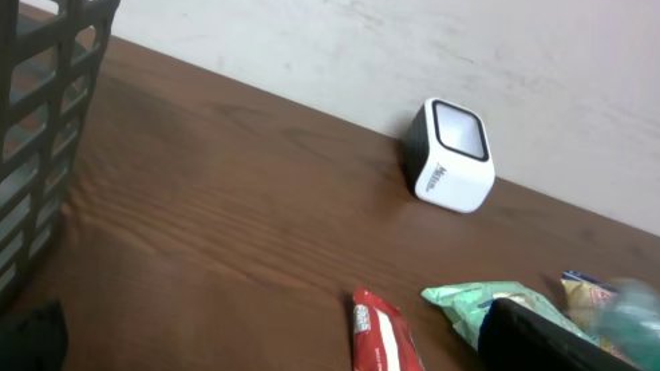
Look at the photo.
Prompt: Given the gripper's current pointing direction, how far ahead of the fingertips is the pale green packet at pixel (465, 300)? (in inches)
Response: 8.1 in

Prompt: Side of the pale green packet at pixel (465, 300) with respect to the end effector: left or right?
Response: Right

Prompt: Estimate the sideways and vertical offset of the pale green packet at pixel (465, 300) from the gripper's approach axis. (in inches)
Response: 6.4 in to the right / 7.3 in down

